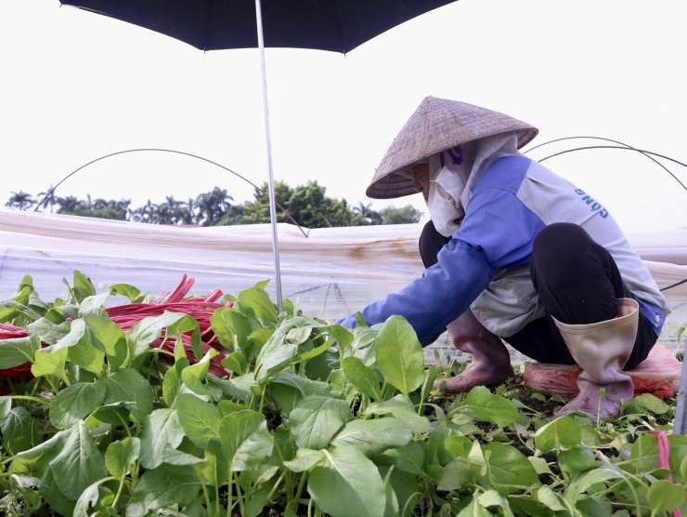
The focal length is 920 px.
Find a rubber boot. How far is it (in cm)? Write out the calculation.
Pixel: (602, 362)
Endpoints: (591, 418), (618, 298)
Span in the image = √((618 − 591)² + (418 − 298)²) = 123 px
Real span ≈ 30.2 cm
Distance = focal length × real span / span in the image = 920 × 30.2 / 123 = 225.9 cm
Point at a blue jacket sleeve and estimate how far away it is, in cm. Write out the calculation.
Pixel: (434, 293)
Endpoints: (347, 326), (486, 261)
Span in the image = √((486 − 347)² + (326 − 261)²) = 153 px
Real span ≈ 36.2 cm
Distance = focal length × real span / span in the image = 920 × 36.2 / 153 = 217.7 cm
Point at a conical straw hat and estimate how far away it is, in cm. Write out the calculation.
Pixel: (438, 138)
Endpoints: (366, 192), (507, 115)
Span in the image = √((507 − 366)² + (192 − 115)²) = 161 px
Real span ≈ 41.6 cm
Distance = focal length × real span / span in the image = 920 × 41.6 / 161 = 237.7 cm
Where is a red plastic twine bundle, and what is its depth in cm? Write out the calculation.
Pixel: (178, 306)
Endpoints: (106, 309), (221, 345)
Span in the image = √((221 − 106)² + (345 − 309)²) = 121 px
Real span ≈ 25.7 cm
Distance = focal length × real span / span in the image = 920 × 25.7 / 121 = 195.4 cm
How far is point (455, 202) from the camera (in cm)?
240.3
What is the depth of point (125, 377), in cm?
162.4
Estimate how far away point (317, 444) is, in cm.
147.9
